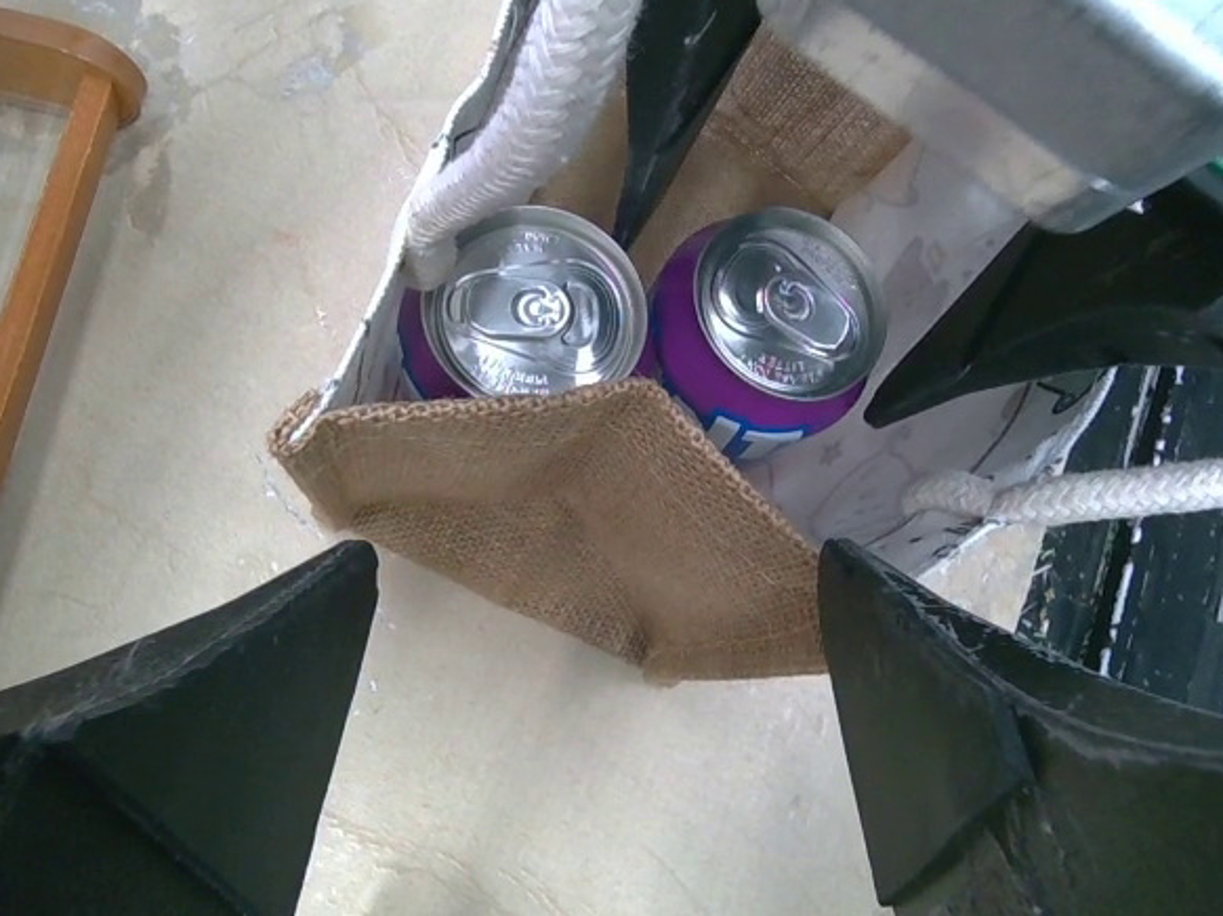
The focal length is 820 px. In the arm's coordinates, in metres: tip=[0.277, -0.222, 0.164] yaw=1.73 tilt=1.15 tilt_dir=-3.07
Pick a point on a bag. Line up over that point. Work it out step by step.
Bag: at (585, 509)
Going straight down, the gripper lands at: (531, 619)
Error right in the image ≈ 0.009 m
Error up in the image ≈ 0.027 m
Image right, in the arm's axes = (cos(yaw), sin(yaw)) = (cos(1.73), sin(1.73)) = (-0.159, 0.987)
Image up, in the arm's axes = (-sin(yaw), cos(yaw)) = (-0.987, -0.159)
Move = error right × image right + error up × image up = 0.009 × (-0.159, 0.987) + 0.027 × (-0.987, -0.159) = (-0.028, 0.005) m
Goal = tip + move = (0.277, -0.222) + (-0.028, 0.005) = (0.249, -0.217) m
Distance to move = √((-0.028)² + 0.005²) = 0.028 m
Lined up already (within 0.02 m)? 0.028 ≥ 0.02, so no
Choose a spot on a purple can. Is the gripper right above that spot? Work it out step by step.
Purple can: at (768, 316)
Going straight down, the gripper lands at: (531, 619)
Error right in the image ≈ 0.050 m
Error up in the image ≈ 0.069 m
Image right, in the arm's axes = (cos(yaw), sin(yaw)) = (cos(1.73), sin(1.73)) = (-0.159, 0.987)
Image up, in the arm's axes = (-sin(yaw), cos(yaw)) = (-0.987, -0.159)
Move = error right × image right + error up × image up = 0.050 × (-0.159, 0.987) + 0.069 × (-0.987, -0.159) = (-0.076, 0.038) m
Goal = tip + move = (0.277, -0.222) + (-0.076, 0.038) = (0.201, -0.184) m
Distance to move = √((-0.076)² + 0.038²) = 0.085 m
Lined up (within 0.02 m)? 0.085 ≥ 0.02, so no
